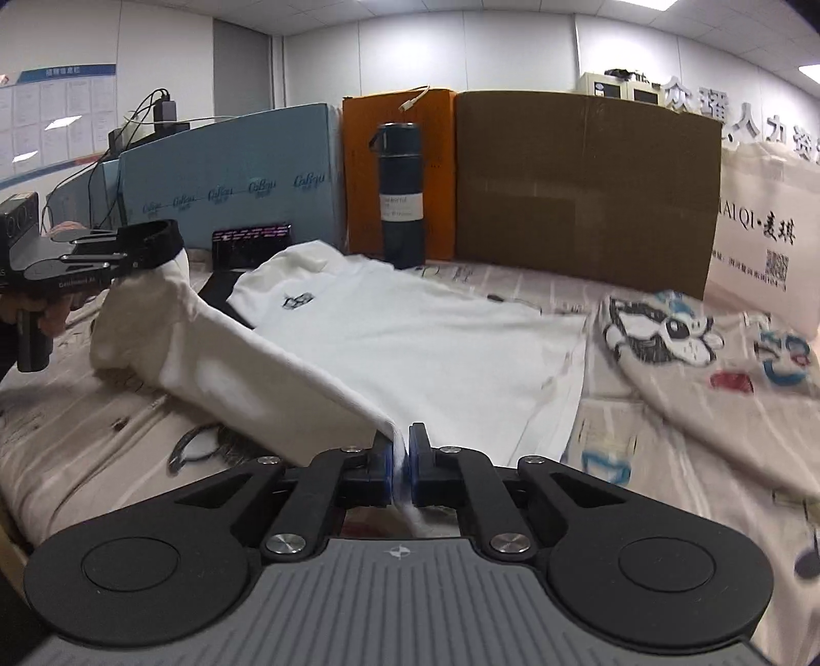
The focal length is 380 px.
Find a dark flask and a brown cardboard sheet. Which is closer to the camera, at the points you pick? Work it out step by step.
Dark flask: at (403, 204), depth ≈ 52.2 cm
Brown cardboard sheet: at (585, 185), depth ≈ 46.6 cm
Compare the depths: 46.6 < 52.2
Closer: brown cardboard sheet
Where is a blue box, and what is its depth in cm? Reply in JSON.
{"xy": [230, 189], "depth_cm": 59.6}
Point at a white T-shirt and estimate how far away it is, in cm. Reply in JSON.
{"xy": [425, 333], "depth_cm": 35.1}
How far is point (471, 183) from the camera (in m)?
0.55
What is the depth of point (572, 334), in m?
0.34
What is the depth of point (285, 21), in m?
2.93
